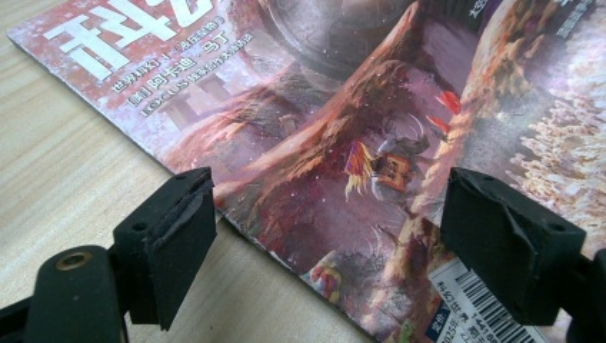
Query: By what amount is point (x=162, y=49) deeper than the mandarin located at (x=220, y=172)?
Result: Not in the image.
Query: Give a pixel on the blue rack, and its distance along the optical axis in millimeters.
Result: Not in the image.
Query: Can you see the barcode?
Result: Yes.
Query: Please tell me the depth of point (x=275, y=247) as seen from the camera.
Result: 96 millimeters.
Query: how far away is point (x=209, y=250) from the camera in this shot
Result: 99 millimeters.
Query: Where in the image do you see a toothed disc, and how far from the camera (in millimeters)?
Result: Toothed disc not found.
